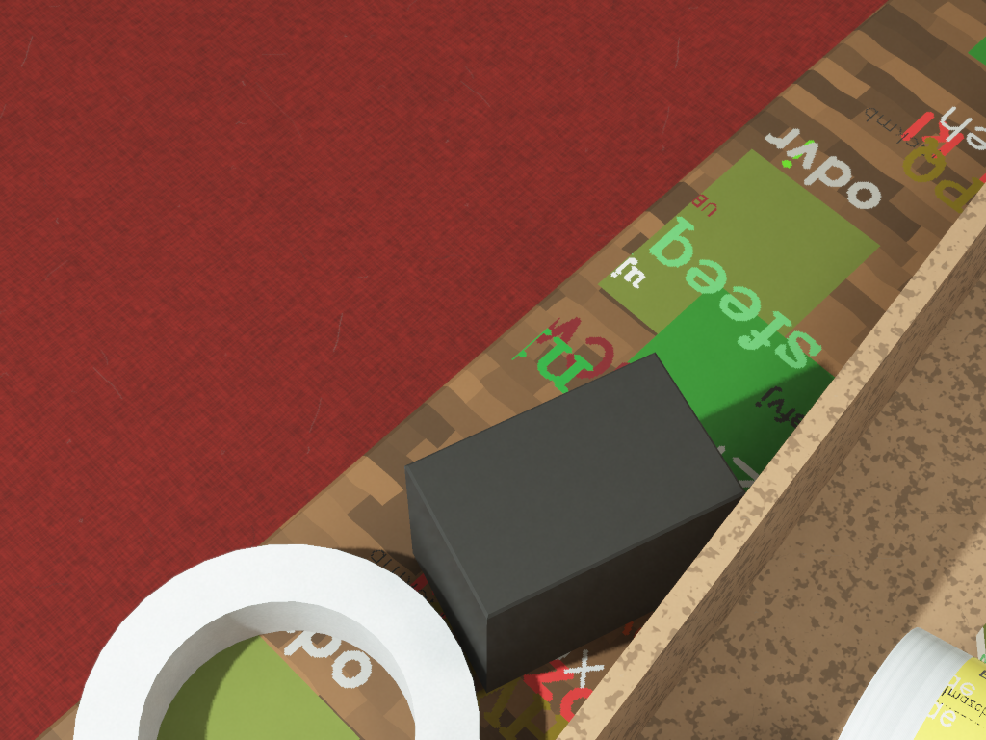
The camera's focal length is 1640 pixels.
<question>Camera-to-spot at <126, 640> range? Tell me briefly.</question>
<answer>Depth: 460 millimeters.</answer>
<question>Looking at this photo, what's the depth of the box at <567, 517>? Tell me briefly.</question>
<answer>Estimated at 437 millimeters.</answer>
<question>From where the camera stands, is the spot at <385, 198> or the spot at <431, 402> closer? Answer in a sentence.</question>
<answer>The spot at <431, 402> is closer to the camera.</answer>
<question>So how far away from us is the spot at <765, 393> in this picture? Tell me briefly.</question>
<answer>Close to 527 millimeters.</answer>
